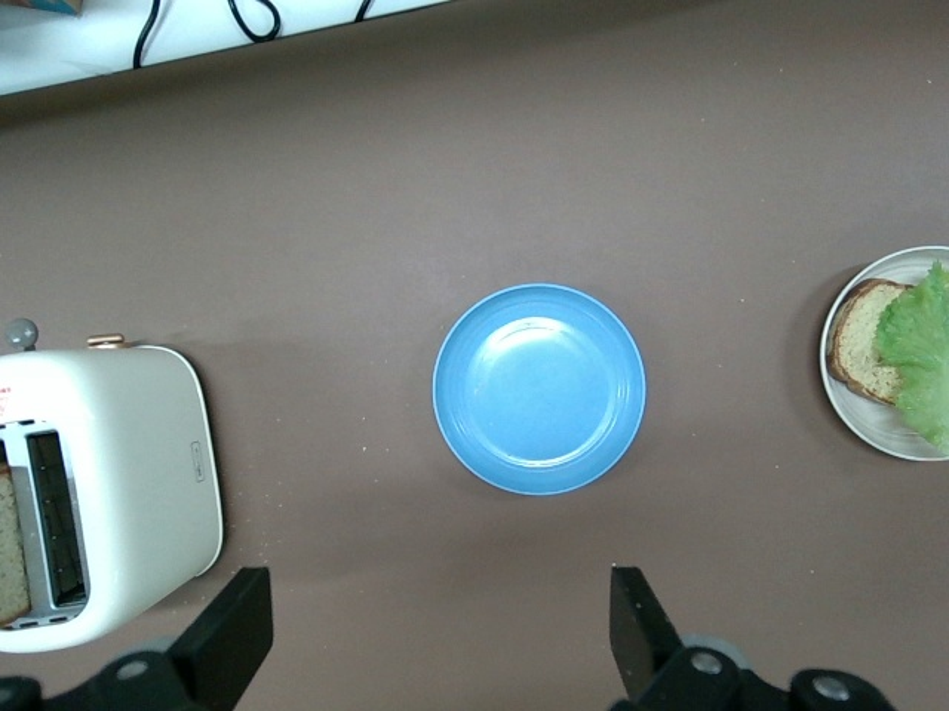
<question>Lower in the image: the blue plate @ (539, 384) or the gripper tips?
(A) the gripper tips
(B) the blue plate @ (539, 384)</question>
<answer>A</answer>
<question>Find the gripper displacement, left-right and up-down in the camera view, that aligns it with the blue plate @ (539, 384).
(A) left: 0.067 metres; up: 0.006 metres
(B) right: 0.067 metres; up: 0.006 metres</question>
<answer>B</answer>
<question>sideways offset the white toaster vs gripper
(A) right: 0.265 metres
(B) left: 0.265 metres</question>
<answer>B</answer>
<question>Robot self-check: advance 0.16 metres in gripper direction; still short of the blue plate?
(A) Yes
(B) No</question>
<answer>A</answer>
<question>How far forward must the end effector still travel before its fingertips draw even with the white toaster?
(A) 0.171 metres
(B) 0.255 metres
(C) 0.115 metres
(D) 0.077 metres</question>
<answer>B</answer>
